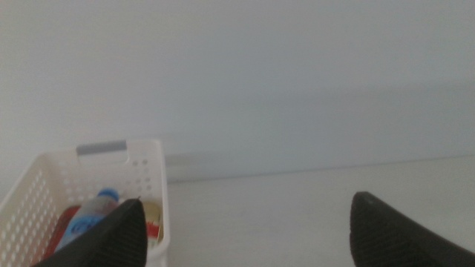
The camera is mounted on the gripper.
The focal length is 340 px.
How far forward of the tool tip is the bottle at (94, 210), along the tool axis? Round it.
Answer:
about 31 cm
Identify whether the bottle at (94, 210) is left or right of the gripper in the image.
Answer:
left
